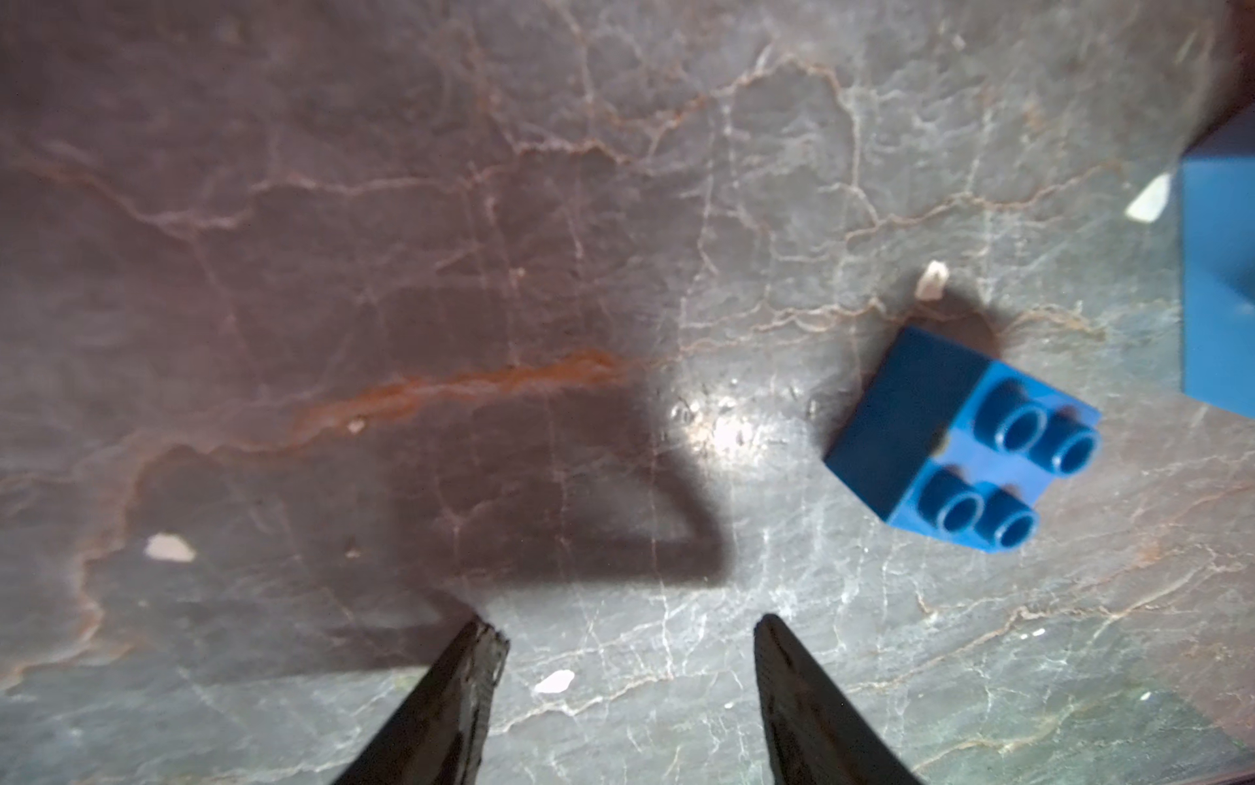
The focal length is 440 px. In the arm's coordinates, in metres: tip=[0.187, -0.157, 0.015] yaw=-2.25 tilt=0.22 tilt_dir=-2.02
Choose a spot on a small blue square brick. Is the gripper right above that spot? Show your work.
Small blue square brick: pixel (959, 443)
Spot straight below the gripper: (617, 613)
Gap right in the image ≈ 0.056 m
Gap up in the image ≈ 0.047 m
Image right, in the arm's axes = (cos(yaw), sin(yaw)) = (cos(-2.25), sin(-2.25)) = (-0.628, -0.778)
Image up, in the arm's axes = (-sin(yaw), cos(yaw)) = (0.778, -0.628)
Move = gap right × image right + gap up × image up = 0.056 × (-0.628, -0.778) + 0.047 × (0.778, -0.628) = (0.001, -0.073) m
Target = tip + move = (0.187, -0.157) + (0.001, -0.073) = (0.188, -0.230) m
Distance to move = √(0.001² + (-0.073)²) = 0.073 m
Lined up (within 0.02 m)? 0.073 ≥ 0.02, so no
